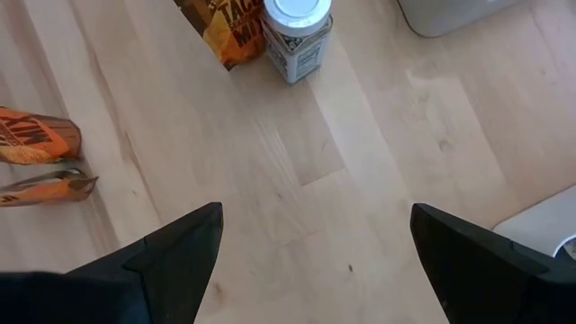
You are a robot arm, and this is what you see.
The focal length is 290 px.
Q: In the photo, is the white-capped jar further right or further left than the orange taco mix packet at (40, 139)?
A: right
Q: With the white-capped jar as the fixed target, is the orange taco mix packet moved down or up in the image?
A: up
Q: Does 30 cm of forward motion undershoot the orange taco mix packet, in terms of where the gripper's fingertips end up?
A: Nope
